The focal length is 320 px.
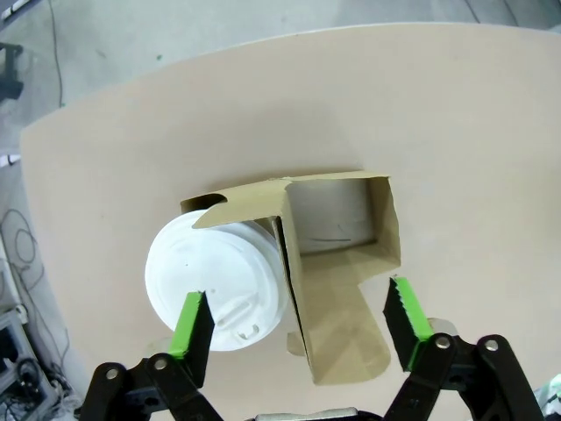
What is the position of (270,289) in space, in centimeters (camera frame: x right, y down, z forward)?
(-0.8, 5.8, 24.4)

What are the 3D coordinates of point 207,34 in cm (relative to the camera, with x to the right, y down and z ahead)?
(-31.3, -77.2, 118.9)

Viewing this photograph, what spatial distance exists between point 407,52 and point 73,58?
1.624 m

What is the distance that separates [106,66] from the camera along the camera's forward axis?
1.231 metres

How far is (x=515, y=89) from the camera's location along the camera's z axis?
314 millimetres

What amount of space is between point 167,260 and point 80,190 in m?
0.217

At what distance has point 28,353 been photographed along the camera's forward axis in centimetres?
131.9

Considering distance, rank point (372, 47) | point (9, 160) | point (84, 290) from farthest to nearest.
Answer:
point (9, 160)
point (84, 290)
point (372, 47)

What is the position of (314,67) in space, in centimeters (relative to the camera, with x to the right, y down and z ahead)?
(3.8, -16.3, 32.6)

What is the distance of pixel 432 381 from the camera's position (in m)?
0.073

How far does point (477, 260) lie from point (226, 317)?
313 millimetres

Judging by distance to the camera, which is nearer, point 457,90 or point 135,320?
point 457,90

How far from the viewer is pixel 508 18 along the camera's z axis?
1073 millimetres

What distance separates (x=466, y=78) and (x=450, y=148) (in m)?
0.095

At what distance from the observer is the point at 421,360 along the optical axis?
83 millimetres

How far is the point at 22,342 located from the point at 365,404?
1.939 m

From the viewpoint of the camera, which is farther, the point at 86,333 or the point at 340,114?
the point at 86,333

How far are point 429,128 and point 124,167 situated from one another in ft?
1.191

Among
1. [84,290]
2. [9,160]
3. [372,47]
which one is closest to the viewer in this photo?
[372,47]

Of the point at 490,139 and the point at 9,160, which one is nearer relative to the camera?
the point at 490,139

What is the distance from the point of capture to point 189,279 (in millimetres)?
242

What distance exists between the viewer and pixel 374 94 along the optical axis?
1.074 feet

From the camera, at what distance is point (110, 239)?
14.35 inches
